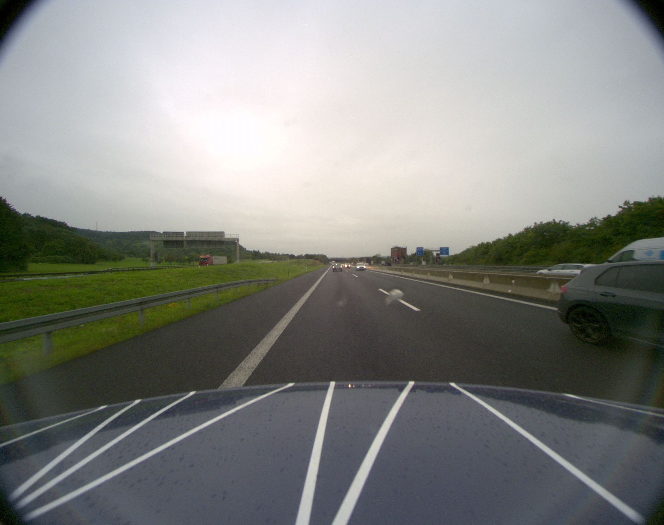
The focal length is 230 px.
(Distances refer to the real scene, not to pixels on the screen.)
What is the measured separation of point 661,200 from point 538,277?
206 feet

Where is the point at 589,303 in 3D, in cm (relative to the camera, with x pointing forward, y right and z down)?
(396, 435, 65)

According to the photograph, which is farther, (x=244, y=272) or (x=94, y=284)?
(x=244, y=272)

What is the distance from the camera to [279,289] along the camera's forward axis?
15.6 metres

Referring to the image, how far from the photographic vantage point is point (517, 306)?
5528 mm

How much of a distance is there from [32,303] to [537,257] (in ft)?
267

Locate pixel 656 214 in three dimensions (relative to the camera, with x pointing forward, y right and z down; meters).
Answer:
(37.73, 52.36, -8.21)

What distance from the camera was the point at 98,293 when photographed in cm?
972

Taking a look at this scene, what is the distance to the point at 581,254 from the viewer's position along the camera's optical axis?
46940 mm

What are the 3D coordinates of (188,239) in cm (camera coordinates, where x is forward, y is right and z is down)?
(5502, -3409, -608)

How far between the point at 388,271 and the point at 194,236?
4812cm

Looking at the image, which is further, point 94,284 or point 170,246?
point 170,246

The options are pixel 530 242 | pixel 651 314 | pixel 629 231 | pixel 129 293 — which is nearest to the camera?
pixel 651 314

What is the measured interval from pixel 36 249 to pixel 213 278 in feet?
292

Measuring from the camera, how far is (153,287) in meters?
12.4

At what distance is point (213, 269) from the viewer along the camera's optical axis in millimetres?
23555

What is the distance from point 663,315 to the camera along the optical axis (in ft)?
10.1

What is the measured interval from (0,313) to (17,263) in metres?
96.4

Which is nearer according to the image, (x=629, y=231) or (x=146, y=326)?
(x=146, y=326)

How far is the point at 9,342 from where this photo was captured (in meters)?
3.66

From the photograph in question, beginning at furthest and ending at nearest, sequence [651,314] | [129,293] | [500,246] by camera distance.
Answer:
[500,246] > [129,293] > [651,314]

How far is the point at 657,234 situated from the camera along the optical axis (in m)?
37.0

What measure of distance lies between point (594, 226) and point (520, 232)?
24580 mm
